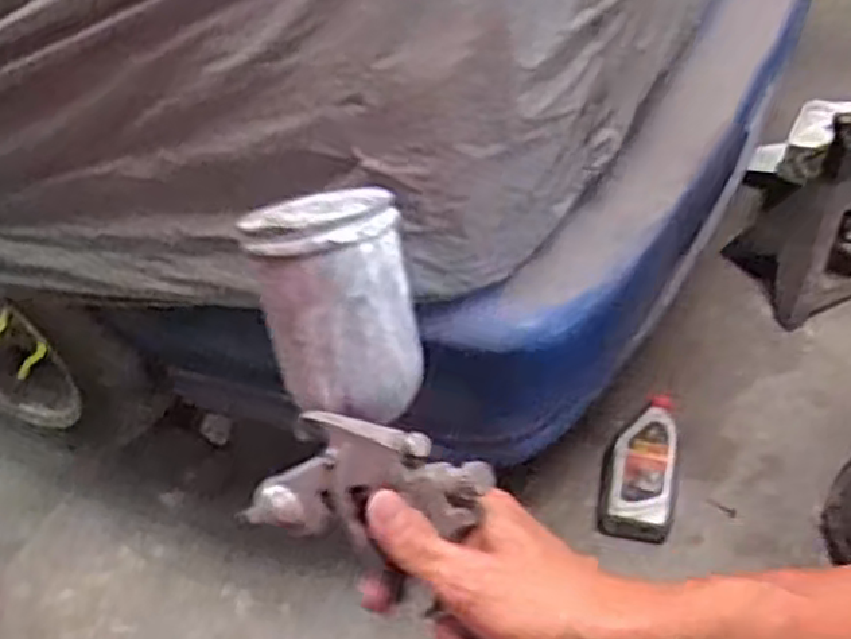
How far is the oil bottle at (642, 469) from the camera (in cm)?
154.9
